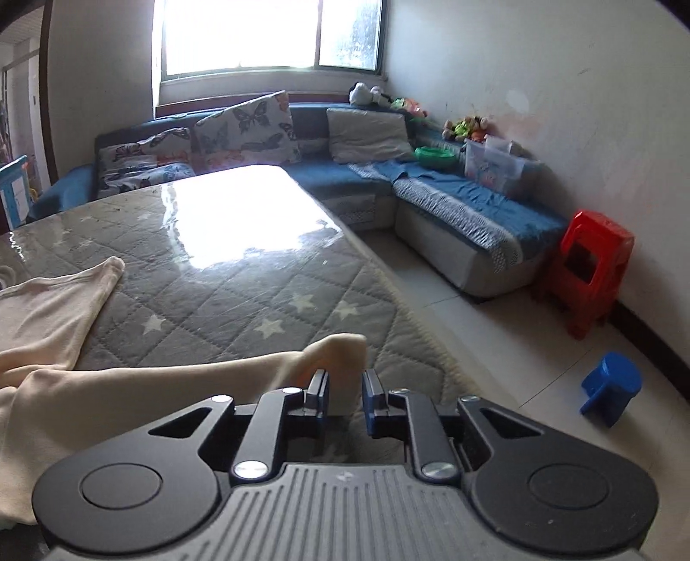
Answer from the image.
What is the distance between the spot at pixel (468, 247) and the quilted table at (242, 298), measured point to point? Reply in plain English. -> Best guess: 1.2 m.
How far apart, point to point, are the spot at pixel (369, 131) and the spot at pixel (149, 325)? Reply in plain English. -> approx 2.1 m
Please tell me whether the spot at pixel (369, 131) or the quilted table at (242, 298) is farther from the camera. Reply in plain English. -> The farther one is the spot at pixel (369, 131).
